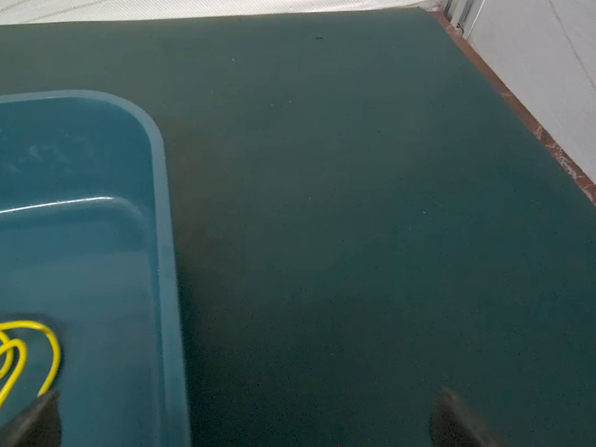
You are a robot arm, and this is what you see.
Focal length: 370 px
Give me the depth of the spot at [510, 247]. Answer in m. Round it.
Somewhere near 0.23 meters.
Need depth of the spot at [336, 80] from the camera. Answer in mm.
312 millimeters.
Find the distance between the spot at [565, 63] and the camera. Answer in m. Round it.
Its depth is about 0.34 meters.
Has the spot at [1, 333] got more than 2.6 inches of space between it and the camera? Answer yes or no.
Yes.
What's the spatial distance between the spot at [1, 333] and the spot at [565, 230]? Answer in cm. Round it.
I get 30 centimeters.
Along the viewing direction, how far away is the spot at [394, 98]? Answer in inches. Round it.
The depth is 12 inches.
